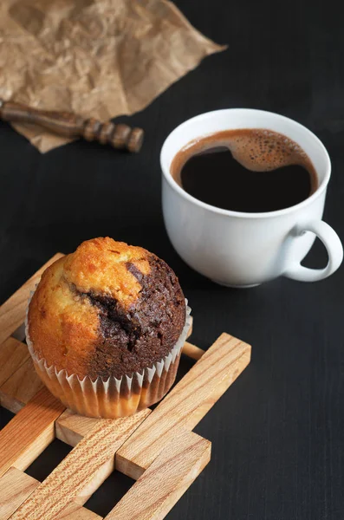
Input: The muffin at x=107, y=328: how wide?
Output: 6.8 centimetres
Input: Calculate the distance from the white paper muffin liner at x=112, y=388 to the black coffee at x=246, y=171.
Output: It comes to 14.9 centimetres.
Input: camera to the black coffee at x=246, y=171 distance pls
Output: 62.7 centimetres.
